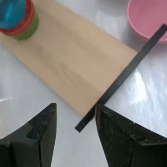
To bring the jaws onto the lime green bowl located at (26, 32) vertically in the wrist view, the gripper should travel 4.6 cm up.
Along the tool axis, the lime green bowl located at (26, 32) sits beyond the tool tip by 33.4 cm.
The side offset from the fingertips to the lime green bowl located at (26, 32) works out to 10.9 cm left.
